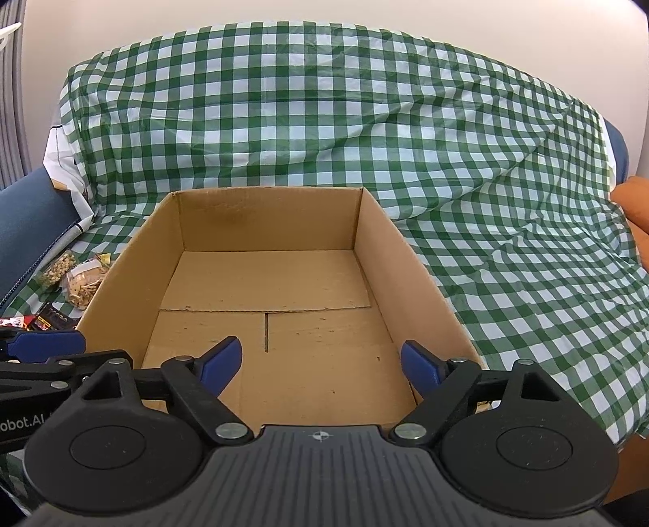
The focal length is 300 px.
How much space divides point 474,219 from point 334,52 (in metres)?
0.500

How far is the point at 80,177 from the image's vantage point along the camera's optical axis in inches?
19.05

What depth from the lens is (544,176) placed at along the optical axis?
2.202 ft

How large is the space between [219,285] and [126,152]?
1.434 feet

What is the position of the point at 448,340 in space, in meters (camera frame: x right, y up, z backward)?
(0.096, -0.052, -0.212)

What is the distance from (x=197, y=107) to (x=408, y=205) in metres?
0.496

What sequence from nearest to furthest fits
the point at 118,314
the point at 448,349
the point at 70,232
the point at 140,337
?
the point at 448,349
the point at 118,314
the point at 140,337
the point at 70,232

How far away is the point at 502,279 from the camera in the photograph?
48.6cm

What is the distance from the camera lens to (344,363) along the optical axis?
30.7cm

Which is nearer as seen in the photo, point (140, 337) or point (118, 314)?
point (118, 314)

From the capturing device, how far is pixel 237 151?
1.917 ft

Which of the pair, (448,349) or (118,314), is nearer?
(448,349)

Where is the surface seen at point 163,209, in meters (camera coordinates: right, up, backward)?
(-0.206, 0.081, -0.351)

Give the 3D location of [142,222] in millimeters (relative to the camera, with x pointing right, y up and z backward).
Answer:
(-373, 103, -545)

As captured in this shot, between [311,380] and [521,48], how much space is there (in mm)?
1122

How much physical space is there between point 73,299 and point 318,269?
379 mm

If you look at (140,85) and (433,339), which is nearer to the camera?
(433,339)

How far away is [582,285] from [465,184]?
0.356 m

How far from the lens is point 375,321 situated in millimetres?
355

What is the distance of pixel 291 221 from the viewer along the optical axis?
43.4 centimetres

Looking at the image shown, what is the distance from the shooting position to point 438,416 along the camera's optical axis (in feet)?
0.201

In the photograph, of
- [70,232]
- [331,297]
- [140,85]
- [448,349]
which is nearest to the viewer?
[448,349]

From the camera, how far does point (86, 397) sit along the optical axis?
0.199ft
